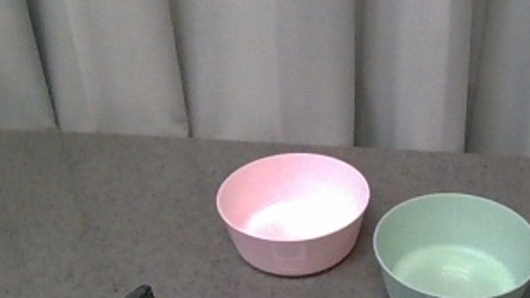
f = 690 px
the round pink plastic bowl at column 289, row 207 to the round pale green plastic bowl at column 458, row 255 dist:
15.3 centimetres
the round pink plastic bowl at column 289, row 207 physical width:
11.2 centimetres
